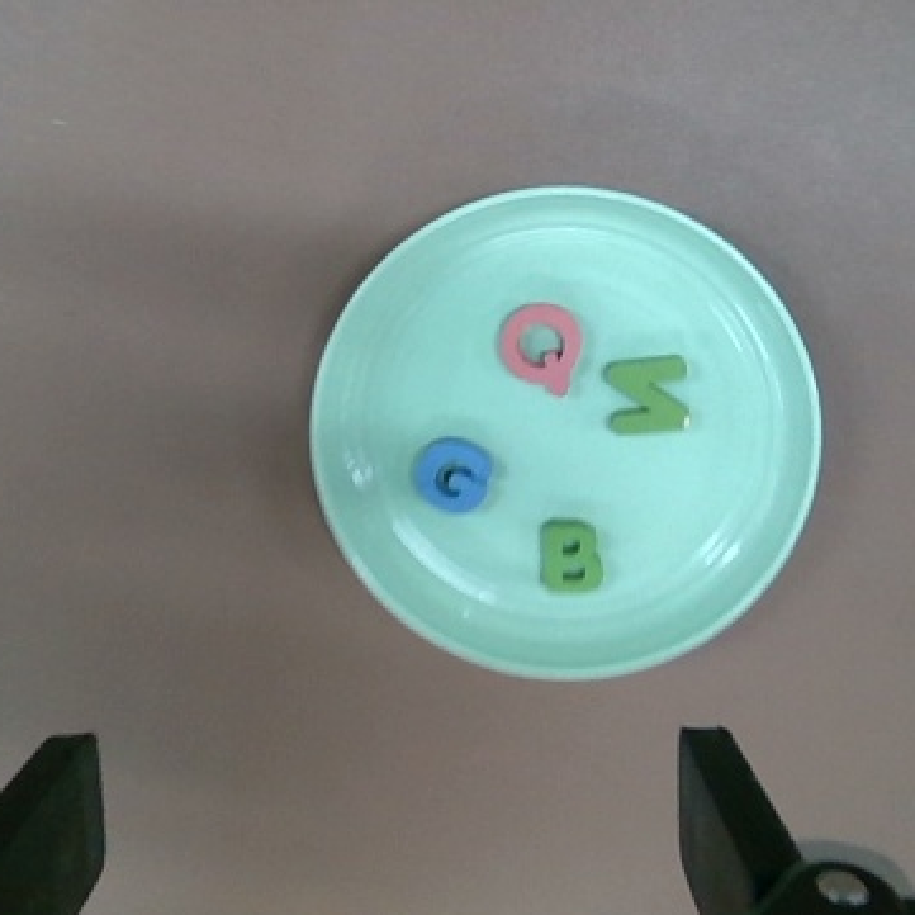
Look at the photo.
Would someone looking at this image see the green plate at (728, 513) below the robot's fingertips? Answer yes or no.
No

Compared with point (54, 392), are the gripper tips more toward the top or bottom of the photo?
Bottom

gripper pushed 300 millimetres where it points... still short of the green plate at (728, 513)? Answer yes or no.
No

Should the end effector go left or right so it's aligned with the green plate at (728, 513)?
Right

